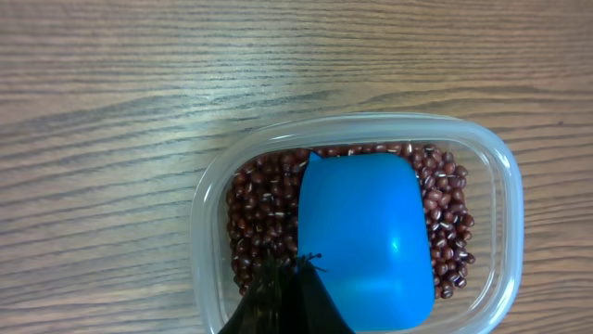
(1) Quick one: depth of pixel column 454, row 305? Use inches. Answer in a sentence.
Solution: Looking through the camera, pixel column 454, row 305 is about 9.2 inches away.
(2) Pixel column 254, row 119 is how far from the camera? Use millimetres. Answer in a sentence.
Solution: Pixel column 254, row 119 lies at roughly 193 millimetres from the camera.
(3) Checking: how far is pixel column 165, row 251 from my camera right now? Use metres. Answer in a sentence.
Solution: The distance from the camera to pixel column 165, row 251 is 0.190 metres.
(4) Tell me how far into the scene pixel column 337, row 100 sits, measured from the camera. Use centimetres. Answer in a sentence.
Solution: From the lens, pixel column 337, row 100 is about 20.2 centimetres away.
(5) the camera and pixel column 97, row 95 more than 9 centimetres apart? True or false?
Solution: True
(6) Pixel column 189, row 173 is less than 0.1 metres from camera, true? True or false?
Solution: False
